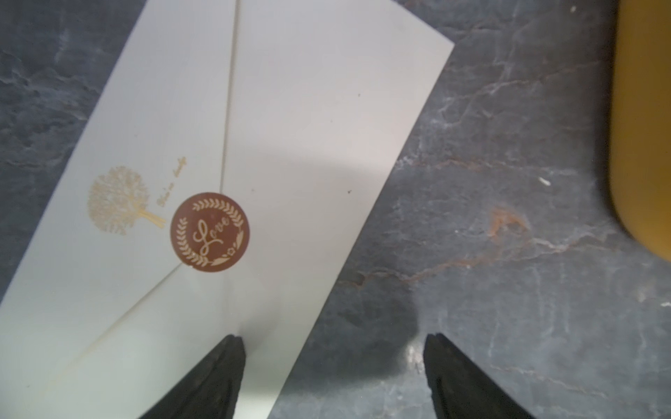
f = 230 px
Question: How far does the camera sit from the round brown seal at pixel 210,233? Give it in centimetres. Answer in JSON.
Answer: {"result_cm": 9.3}

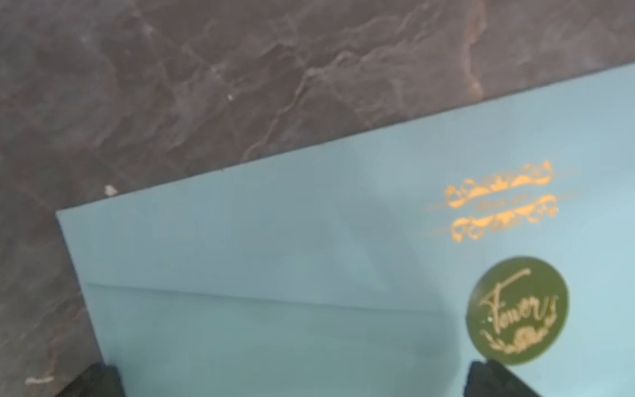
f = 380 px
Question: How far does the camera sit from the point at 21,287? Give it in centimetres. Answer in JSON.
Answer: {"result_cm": 8.7}

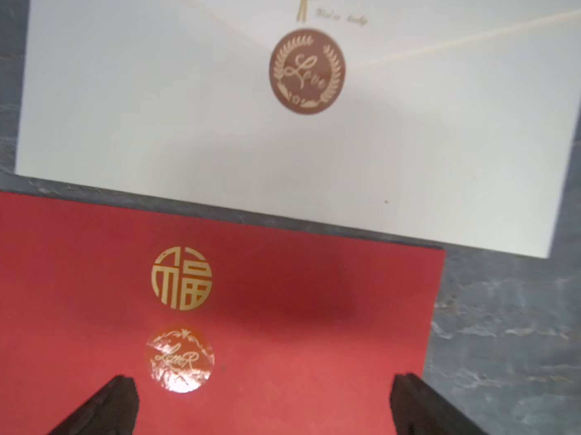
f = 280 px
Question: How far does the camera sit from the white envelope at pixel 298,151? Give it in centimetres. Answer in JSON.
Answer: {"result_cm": 11.4}

